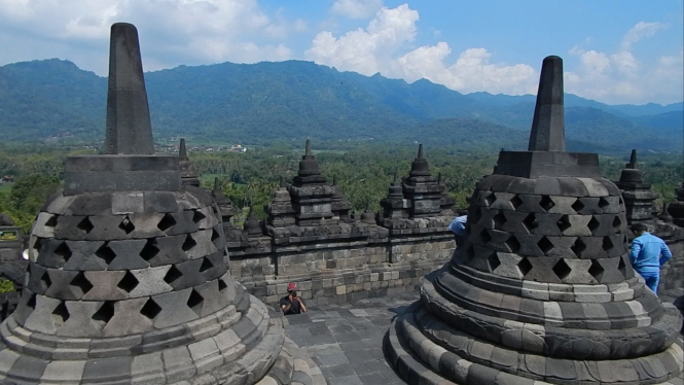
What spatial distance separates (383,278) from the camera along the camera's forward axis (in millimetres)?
9953

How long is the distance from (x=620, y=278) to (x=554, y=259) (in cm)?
84

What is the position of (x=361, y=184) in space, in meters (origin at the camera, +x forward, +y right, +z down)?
(64.94, 2.90, -1.14)

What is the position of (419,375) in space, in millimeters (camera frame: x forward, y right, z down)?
(5160, 909, 2151)

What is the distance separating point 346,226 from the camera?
31.6 ft

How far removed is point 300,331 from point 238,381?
11.0 feet

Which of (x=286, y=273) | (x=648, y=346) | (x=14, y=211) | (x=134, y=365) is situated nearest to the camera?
(x=134, y=365)

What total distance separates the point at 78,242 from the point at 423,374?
3.89 m

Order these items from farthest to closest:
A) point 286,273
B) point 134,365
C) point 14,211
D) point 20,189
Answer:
point 20,189 → point 14,211 → point 286,273 → point 134,365

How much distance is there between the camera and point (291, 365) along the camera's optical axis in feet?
13.8

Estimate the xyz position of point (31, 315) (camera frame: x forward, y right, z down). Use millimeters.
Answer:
(3514, -2492, 986)

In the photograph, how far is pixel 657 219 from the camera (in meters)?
12.1

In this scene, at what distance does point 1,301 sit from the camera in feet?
18.1

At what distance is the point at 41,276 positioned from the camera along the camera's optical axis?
3518 millimetres

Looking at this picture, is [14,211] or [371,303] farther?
[14,211]

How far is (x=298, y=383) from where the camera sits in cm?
404

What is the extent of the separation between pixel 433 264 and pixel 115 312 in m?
8.18

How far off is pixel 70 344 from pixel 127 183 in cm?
128

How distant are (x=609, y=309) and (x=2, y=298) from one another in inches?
286

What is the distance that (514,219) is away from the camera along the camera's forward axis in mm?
5191

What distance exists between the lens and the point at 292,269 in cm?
922

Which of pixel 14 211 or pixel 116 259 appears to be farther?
pixel 14 211

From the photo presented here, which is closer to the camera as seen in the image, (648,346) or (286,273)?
(648,346)
